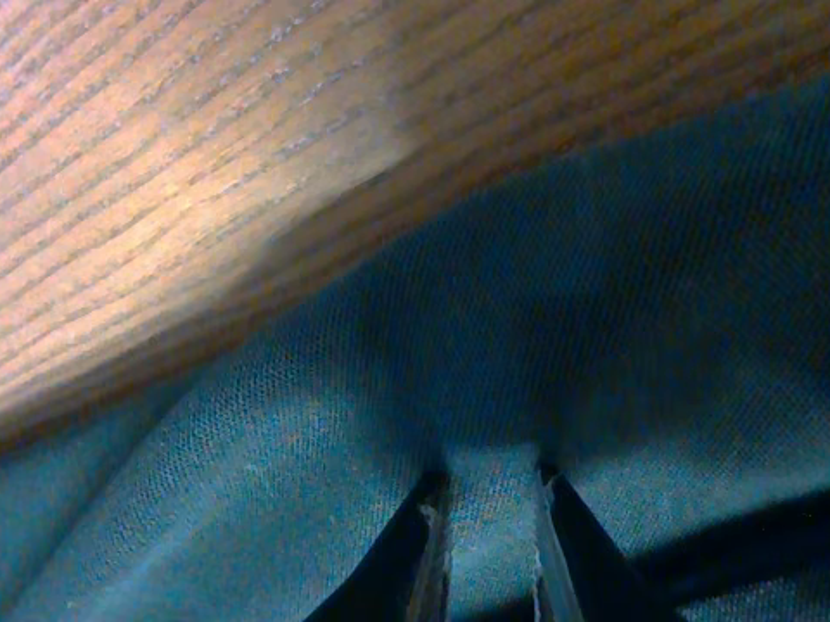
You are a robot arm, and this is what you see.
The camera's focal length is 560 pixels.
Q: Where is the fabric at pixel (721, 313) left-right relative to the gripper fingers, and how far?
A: 4 centimeters to the right
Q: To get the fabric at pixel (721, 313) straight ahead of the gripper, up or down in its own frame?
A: up
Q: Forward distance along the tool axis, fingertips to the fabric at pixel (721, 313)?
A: 1 centimeter
